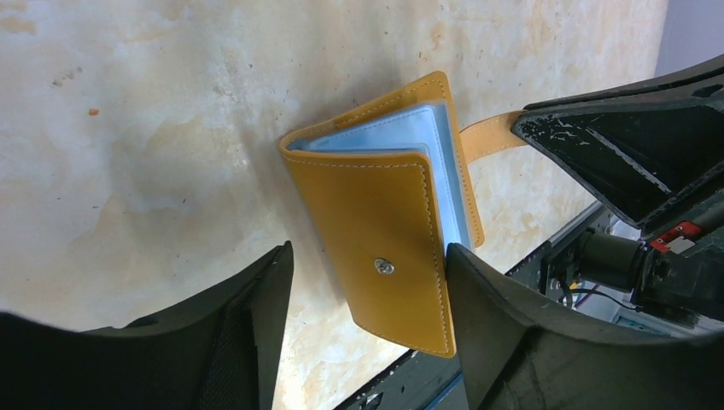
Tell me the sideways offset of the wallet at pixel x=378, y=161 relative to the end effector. 0.4 cm to the right
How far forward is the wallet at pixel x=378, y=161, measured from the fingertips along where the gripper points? 1.1 cm
